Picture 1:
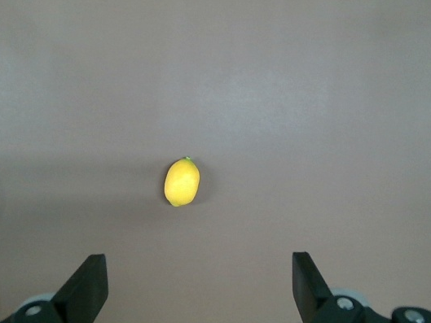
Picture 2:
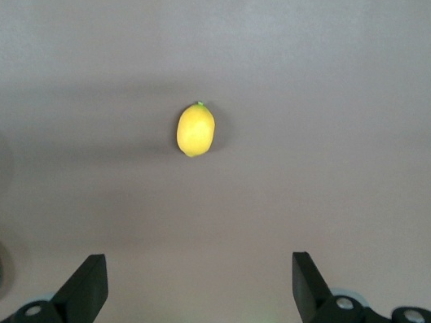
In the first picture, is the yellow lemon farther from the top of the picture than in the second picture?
yes
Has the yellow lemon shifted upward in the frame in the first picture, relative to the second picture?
no
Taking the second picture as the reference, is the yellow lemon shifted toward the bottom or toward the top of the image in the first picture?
toward the bottom
